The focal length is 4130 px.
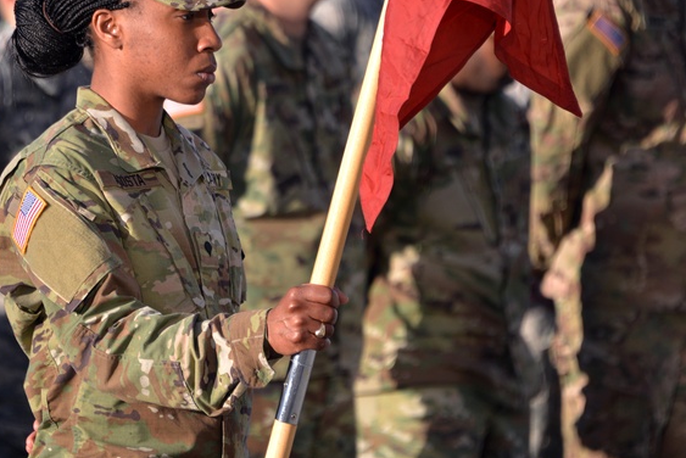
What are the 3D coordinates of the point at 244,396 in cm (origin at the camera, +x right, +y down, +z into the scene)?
(-18, 31, 772)

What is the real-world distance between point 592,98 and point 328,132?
2.81 ft

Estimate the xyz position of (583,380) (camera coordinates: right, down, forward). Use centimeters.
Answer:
(74, 47, 1279)

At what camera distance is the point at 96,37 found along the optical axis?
7646 mm

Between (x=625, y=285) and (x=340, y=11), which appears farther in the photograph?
(x=340, y=11)

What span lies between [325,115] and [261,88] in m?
0.42

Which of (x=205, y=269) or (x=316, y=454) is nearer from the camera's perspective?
(x=205, y=269)

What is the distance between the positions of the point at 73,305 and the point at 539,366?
8463mm

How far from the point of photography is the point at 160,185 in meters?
7.66

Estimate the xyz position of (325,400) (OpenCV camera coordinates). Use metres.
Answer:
(-0.05, 0.48, 11.58)

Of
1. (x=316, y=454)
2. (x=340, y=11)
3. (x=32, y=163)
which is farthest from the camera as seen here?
(x=340, y=11)

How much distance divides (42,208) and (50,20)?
0.53 meters

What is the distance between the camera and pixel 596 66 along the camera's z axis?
1243 centimetres

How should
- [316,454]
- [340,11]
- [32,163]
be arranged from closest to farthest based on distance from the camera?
1. [32,163]
2. [316,454]
3. [340,11]

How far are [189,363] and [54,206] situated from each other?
455 millimetres

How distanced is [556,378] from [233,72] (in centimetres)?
482

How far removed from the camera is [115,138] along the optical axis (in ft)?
24.9

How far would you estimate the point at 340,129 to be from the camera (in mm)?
12256

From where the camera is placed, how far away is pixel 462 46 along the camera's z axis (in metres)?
8.20

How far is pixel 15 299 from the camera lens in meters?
7.52

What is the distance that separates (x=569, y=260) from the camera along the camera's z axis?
506 inches

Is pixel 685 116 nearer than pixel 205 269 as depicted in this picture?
No

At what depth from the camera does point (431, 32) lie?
788 centimetres
